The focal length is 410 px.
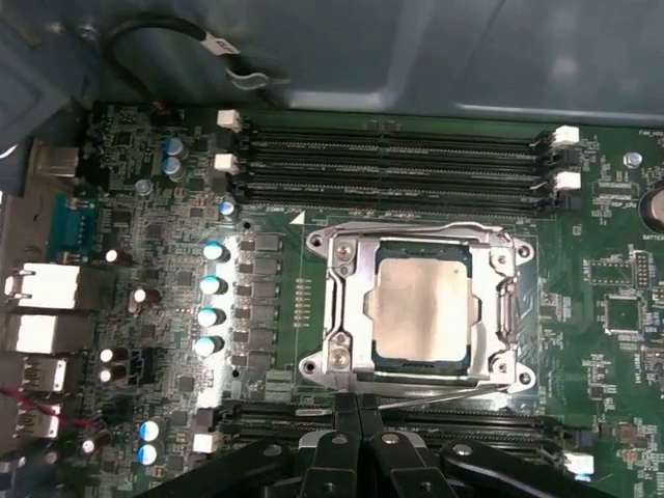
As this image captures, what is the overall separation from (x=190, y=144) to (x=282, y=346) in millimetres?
103

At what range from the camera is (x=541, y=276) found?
0.607 ft

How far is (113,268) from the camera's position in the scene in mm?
184

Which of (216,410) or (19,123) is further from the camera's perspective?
(216,410)

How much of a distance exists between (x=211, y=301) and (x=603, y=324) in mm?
176

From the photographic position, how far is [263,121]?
19.4cm

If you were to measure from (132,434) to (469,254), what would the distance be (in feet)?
0.54

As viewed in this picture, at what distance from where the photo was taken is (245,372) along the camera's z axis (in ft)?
0.59

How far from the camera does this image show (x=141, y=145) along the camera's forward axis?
193 millimetres

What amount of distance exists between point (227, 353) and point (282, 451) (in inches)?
3.28

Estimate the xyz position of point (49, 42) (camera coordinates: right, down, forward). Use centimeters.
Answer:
(-9.1, -6.9, 13.3)

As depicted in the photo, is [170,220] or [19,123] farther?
[170,220]

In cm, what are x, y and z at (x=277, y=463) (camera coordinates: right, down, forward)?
(-1.3, 5.2, 10.1)

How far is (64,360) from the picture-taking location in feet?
0.54

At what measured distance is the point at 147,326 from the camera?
0.18m

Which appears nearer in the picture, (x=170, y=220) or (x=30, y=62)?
(x=30, y=62)

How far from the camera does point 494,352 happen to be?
0.575ft

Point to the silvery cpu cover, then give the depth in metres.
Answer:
(338, 301), 0.179 metres
